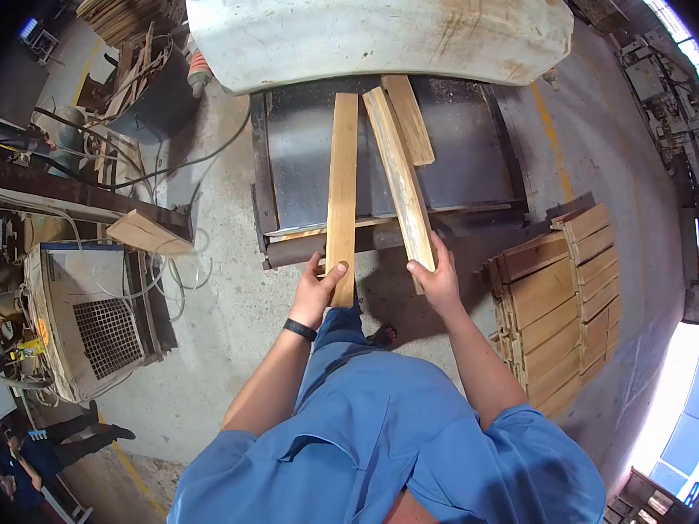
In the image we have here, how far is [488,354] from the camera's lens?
0.403 meters

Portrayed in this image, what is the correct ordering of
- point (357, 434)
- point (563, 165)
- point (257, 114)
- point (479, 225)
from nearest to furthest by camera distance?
point (357, 434), point (257, 114), point (479, 225), point (563, 165)

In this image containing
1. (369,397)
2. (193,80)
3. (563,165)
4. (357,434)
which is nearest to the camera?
(357,434)

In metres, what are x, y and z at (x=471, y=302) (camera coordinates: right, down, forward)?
(0.753, 0.243, 1.535)

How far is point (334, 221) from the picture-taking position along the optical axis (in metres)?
0.489

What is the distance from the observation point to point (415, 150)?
0.548 meters

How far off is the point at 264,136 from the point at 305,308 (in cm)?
41.3

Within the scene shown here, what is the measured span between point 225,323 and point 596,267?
7.371 feet

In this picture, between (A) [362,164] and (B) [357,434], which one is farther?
(A) [362,164]

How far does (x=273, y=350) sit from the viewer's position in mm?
399

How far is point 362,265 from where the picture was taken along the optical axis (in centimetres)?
140.1

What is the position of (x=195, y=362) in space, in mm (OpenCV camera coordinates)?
(-955, 603, 1378)

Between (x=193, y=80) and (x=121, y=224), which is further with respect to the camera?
(x=121, y=224)

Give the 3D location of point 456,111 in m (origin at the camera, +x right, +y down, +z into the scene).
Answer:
(0.289, -0.419, 0.612)

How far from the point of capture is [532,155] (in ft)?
5.018

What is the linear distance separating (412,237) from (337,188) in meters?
0.173

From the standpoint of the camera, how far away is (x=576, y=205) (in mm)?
1563

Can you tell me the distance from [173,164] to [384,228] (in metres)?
1.495

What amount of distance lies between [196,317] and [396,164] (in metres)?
1.404

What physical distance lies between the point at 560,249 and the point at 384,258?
1.023m

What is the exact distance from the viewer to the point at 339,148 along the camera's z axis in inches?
19.99

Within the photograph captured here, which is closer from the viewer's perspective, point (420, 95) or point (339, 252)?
point (339, 252)

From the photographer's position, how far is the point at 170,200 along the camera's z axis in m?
1.353
